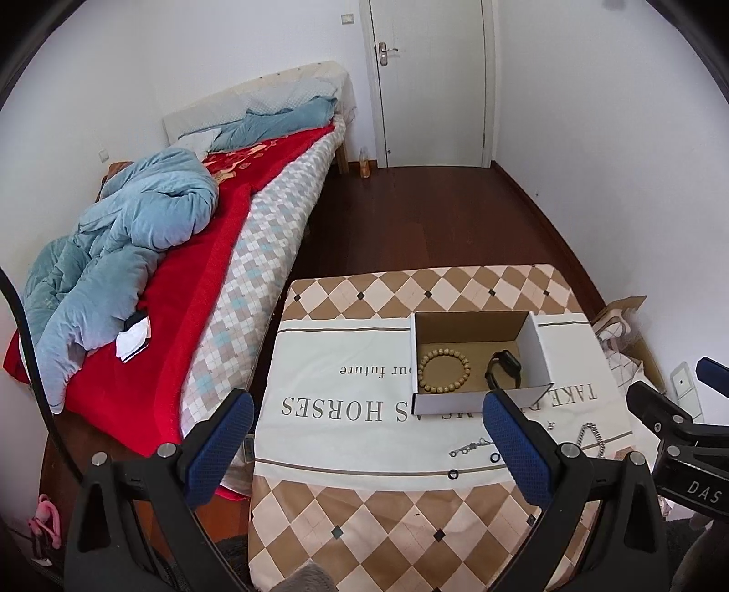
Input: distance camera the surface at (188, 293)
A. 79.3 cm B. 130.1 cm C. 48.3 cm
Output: C. 48.3 cm
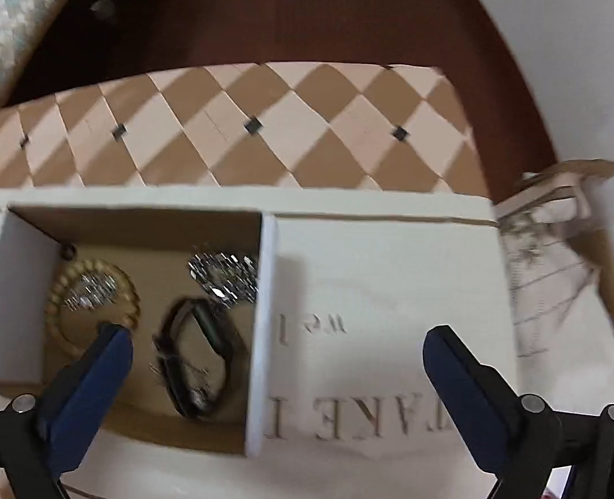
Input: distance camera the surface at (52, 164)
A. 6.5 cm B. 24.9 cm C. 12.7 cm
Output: B. 24.9 cm
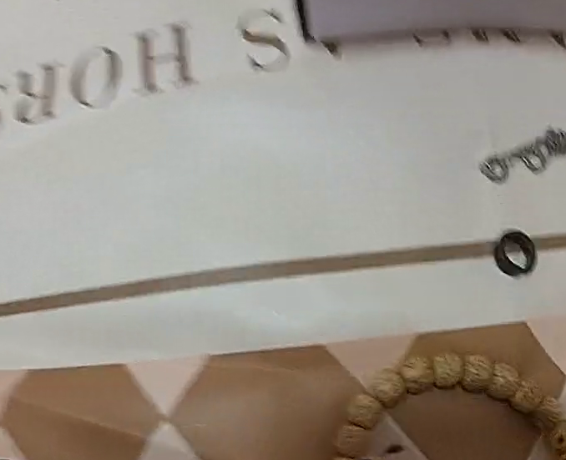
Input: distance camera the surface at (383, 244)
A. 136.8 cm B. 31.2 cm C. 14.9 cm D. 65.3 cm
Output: C. 14.9 cm
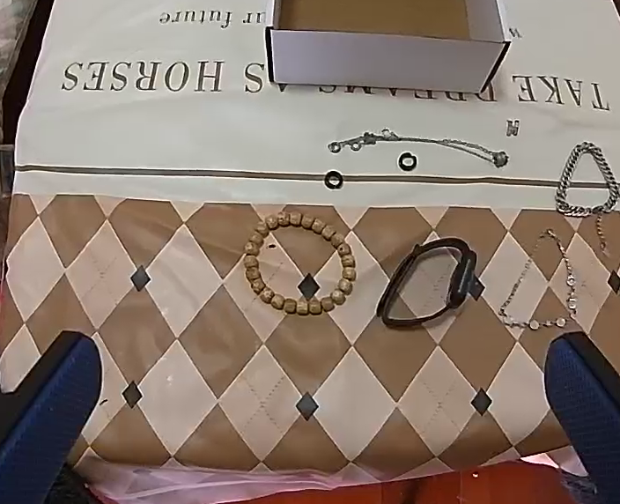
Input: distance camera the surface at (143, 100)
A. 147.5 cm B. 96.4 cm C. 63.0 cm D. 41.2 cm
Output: D. 41.2 cm
